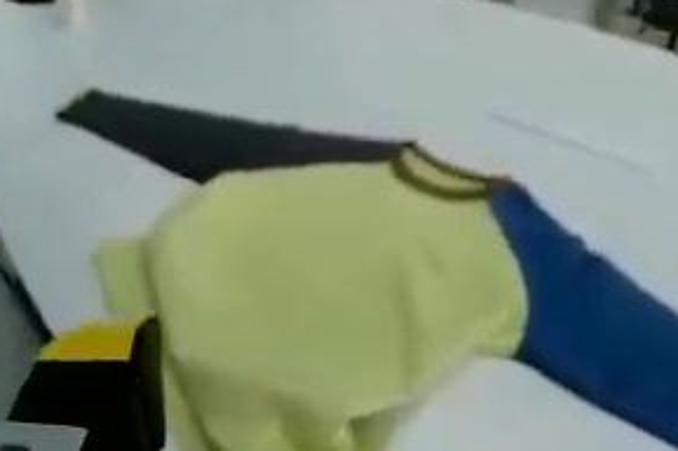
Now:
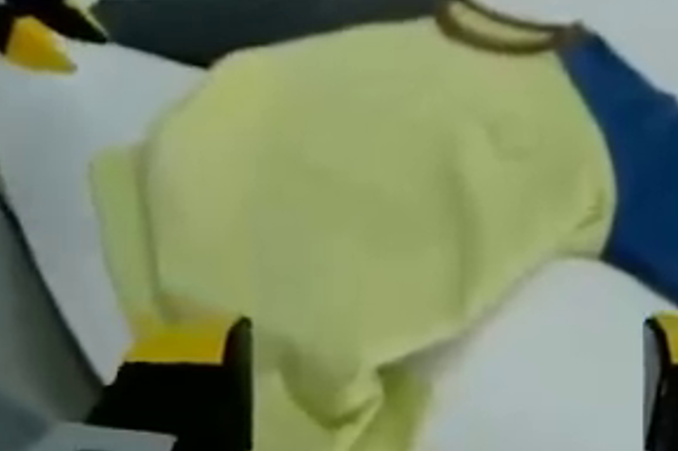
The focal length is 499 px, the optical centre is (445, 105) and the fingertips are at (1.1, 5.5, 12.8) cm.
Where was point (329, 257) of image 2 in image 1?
[307, 342]
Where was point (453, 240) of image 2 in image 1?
[402, 335]
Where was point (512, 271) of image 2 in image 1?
[446, 362]
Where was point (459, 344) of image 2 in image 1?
[408, 411]
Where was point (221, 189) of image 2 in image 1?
[218, 286]
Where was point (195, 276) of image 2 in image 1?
[201, 349]
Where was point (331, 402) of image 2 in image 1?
[318, 442]
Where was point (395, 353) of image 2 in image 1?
[361, 411]
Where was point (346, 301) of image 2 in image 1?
[324, 374]
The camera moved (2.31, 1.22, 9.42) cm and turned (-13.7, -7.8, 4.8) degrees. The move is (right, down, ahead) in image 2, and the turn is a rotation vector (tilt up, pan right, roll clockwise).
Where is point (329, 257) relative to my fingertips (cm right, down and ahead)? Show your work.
Match in image 1: (307, 342)
Lens distortion: too large to triangulate
Depth by eye ≈ 24.3 cm
Right of the camera ≈ -6.0 cm
Down from the camera ≈ 7.8 cm
From the fingertips = (right, down, depth) - fingertips = (-6.0, 7.8, 24.3) - (1.1, 5.5, 12.8) = (-7.1, 2.3, 11.5) cm
Between the fingers? no
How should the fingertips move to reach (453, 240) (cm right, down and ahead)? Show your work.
Match in image 1: (402, 335)
Lens distortion: too large to triangulate
Depth by eye ≈ 25.5 cm
Right of the camera ≈ 0.4 cm
Down from the camera ≈ 7.1 cm
From the fingertips = (right, down, depth) - fingertips = (0.4, 7.1, 25.5) - (1.1, 5.5, 12.8) = (-0.7, 1.6, 12.7) cm
Between the fingers? no
